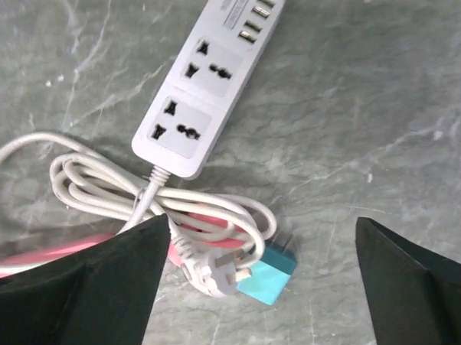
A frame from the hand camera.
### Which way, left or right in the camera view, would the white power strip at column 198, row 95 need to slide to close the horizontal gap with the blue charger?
right

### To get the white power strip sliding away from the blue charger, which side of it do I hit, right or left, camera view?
right

